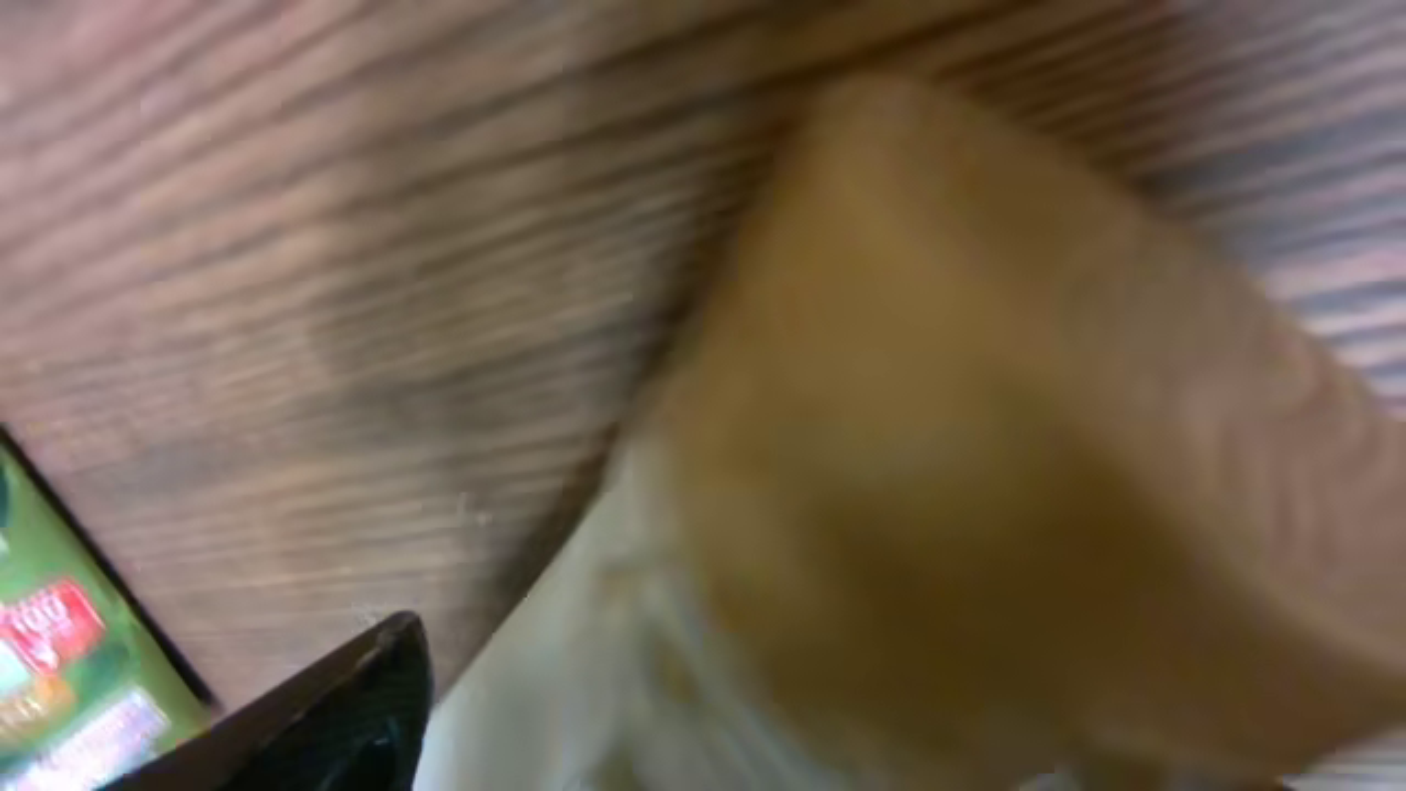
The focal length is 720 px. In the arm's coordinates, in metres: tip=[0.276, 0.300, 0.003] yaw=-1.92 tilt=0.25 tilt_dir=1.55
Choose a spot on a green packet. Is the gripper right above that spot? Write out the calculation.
Green packet: at (104, 706)
Where the gripper would land: (700, 638)
Gap right in the image ≈ -0.124 m
Gap up in the image ≈ -0.049 m
Image right, in the arm's axes = (cos(yaw), sin(yaw)) = (cos(-1.92), sin(-1.92)) = (-0.342, -0.940)
Image up, in the arm's axes = (-sin(yaw), cos(yaw)) = (0.940, -0.342)
Move = gap right × image right + gap up × image up = -0.124 × (-0.342, -0.940) + (-0.049) × (0.940, -0.342) = (-0.004, 0.133) m
Goal = tip + move = (0.276, 0.300) + (-0.004, 0.133) = (0.272, 0.433) m
Distance to move = √((-0.004)² + 0.133²) = 0.133 m
Lined up (within 0.02 m)? 0.133 ≥ 0.02, so no
